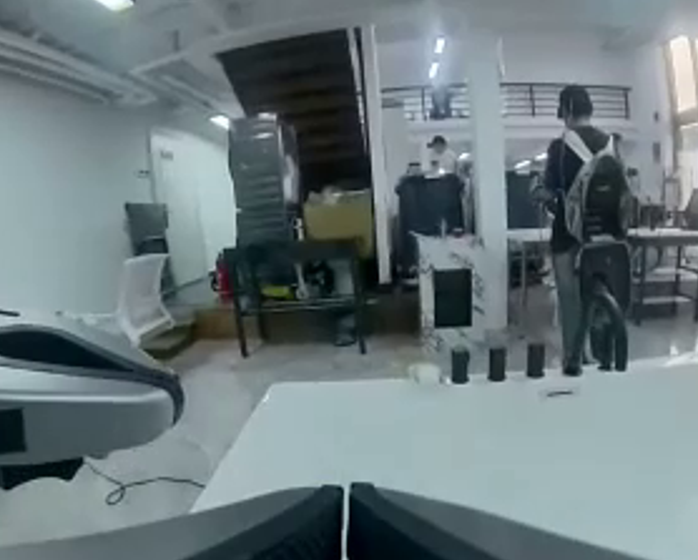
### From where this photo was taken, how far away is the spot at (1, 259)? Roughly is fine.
approx. 94 inches

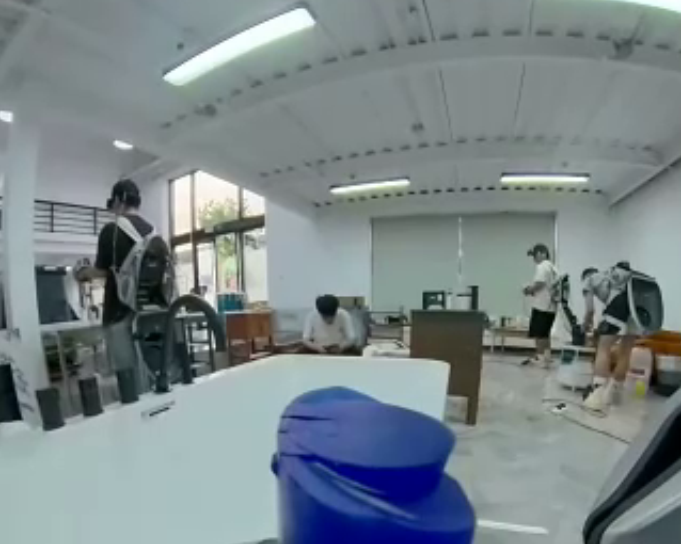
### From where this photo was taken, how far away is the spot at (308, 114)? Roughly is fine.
approx. 138 inches

